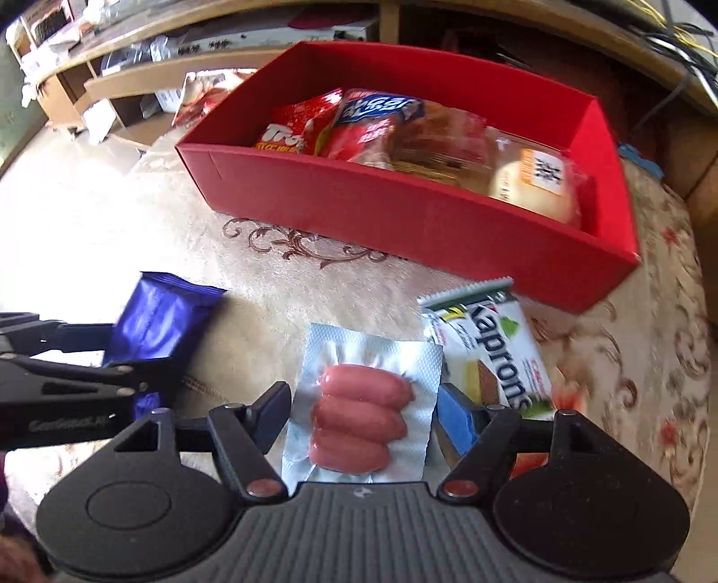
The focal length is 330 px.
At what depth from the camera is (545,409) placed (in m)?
0.151

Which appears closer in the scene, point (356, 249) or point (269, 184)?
point (269, 184)

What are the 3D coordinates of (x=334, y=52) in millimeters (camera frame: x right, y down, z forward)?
(-26, -243, 244)

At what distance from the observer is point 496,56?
0.287 m

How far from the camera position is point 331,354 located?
0.150 meters

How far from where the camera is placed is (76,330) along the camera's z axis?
15.2 centimetres

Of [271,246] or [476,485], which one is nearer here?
[476,485]

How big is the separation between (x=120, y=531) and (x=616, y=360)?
247 mm

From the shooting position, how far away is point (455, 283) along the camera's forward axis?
0.656 feet

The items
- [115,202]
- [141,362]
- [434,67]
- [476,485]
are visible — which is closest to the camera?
[476,485]

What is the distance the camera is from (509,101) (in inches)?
9.13

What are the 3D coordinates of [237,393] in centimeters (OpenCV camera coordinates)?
(-7.2, 4.7, 17.9)

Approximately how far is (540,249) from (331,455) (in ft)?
0.448

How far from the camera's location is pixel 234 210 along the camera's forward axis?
223mm

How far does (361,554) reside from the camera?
0.041 m

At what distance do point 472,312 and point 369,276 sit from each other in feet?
0.221

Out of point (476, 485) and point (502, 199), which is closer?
point (476, 485)

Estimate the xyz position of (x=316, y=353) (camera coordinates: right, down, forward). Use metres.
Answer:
(-0.021, 0.019, 0.151)

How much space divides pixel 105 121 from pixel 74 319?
74.7cm

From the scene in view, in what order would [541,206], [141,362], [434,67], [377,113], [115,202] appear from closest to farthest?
1. [141,362]
2. [541,206]
3. [377,113]
4. [434,67]
5. [115,202]

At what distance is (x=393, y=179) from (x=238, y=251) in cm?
12.5

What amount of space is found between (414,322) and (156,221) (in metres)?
0.225

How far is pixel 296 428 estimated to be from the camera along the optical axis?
0.448 feet
